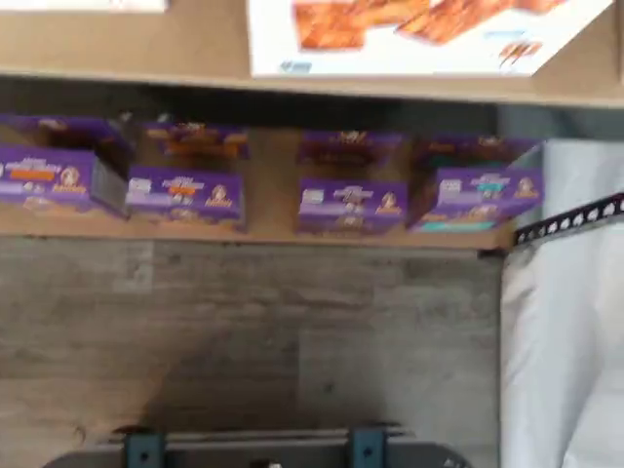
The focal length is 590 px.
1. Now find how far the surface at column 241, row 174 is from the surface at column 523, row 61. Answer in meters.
0.697 meters
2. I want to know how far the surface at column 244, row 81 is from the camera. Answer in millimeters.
294 millimeters
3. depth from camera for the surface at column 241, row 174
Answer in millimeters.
944 millimeters
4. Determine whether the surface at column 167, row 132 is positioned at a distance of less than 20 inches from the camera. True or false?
false
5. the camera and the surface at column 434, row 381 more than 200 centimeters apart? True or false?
false
